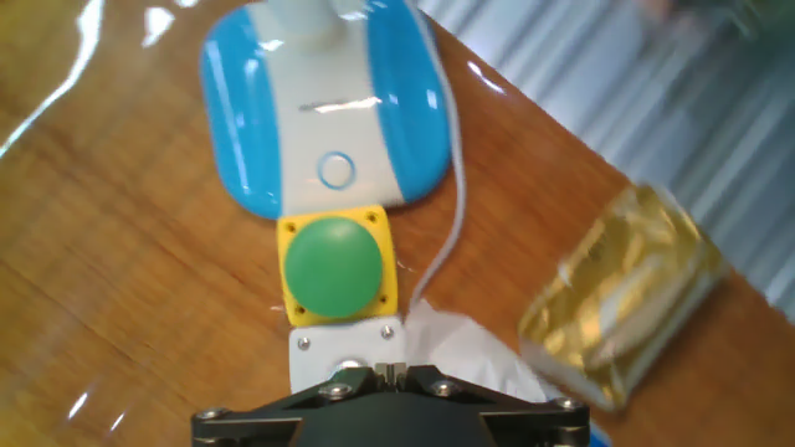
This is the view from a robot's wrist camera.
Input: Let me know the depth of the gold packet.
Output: The camera is 14.9 inches from the gold packet.
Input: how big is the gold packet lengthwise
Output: Roughly 5.9 inches.
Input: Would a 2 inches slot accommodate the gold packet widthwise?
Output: No.
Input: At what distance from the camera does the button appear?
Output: Estimated at 13.4 inches.
